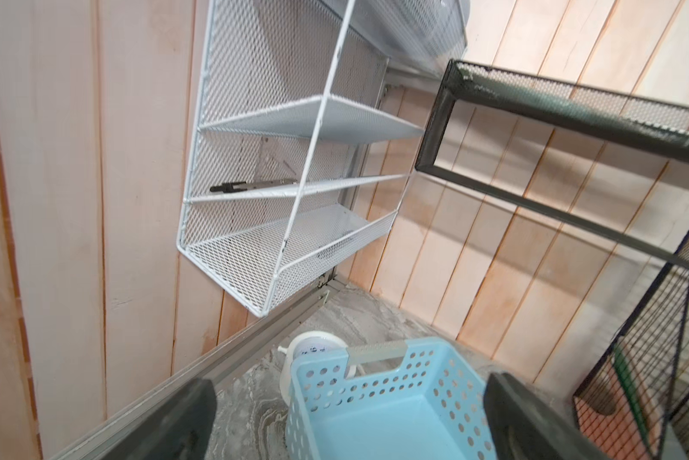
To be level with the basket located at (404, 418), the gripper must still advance 14.6 cm.
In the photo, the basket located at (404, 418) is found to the right of the gripper.
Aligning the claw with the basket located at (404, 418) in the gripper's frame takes 6.6 cm to the right and 26.4 cm down.
